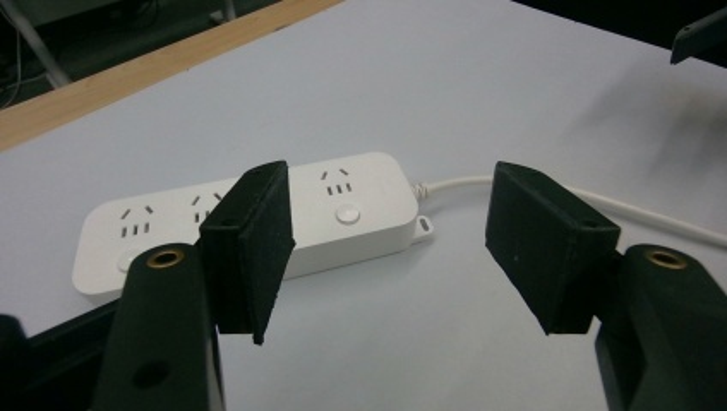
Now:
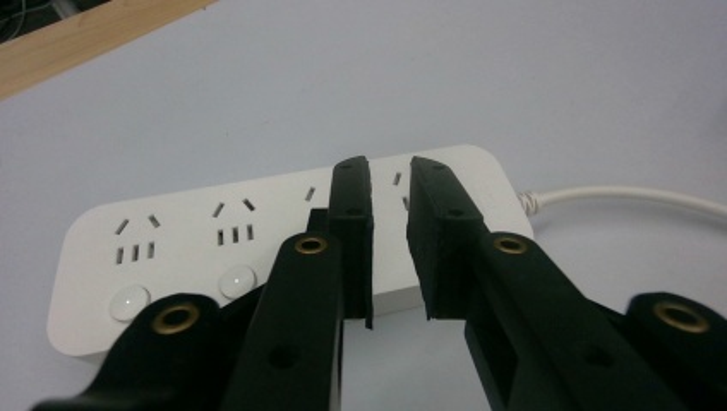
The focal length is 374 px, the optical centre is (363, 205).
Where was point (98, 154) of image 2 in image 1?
[103, 176]
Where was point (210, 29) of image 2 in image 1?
[192, 85]
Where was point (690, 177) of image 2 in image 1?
[548, 173]
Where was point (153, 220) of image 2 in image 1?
[148, 208]
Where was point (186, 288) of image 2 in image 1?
hidden
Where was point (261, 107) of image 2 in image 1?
[231, 138]
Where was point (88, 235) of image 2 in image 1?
[100, 220]
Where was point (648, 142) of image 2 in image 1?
[520, 151]
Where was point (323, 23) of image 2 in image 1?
[280, 77]
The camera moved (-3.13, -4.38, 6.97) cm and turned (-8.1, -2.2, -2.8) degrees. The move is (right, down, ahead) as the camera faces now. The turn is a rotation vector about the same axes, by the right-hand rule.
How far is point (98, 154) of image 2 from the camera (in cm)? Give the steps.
Same point in image 1: (103, 176)
Lens distortion: small
Corrected for the turn = (103, 176) rotated by (8.1, 2.2, 2.8) degrees = (121, 111)
Shift in y = 111 - 154 = -43 px
Pixels from centre = 111 - 205 = -94 px
Depth = (focal length * move down - pixels from centre * move ahead) / shift = (374 * (-4.38) - (-94) * 6.97) / (-43) = (-1638.12 - (-655.18)) / (-43) = -982.94 / (-43) = 22.9 cm
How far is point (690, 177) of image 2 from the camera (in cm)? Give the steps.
Same point in image 1: (548, 173)
Lens distortion: small
Corrected for the turn = (548, 173) rotated by (8.1, 2.2, 2.8) degrees = (573, 127)
Shift in x = 573 - 690 = -117 px
Pixels from centre = 573 - 363 = 210 px
Depth = (focal length * move right - pixels from centre * move ahead) / shift = (374 * (-3.13) - 210 * 6.97) / (-117) = (-1170.62 - 1463.7) / (-117) = -2634.32 / (-117) = 22.5 cm
